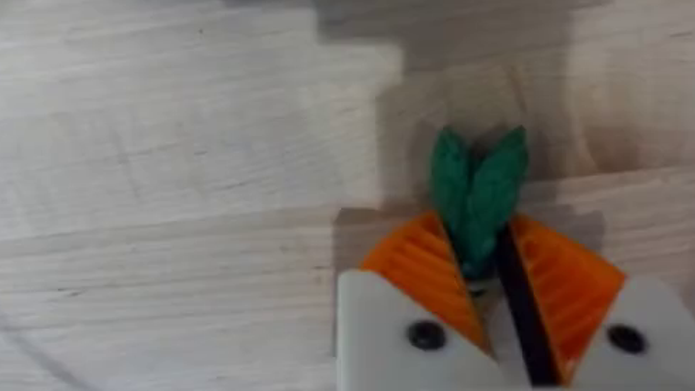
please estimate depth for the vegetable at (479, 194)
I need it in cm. 18.6 cm.
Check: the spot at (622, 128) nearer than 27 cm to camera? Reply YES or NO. YES
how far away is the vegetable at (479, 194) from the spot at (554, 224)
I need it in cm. The distance is about 3.9 cm.
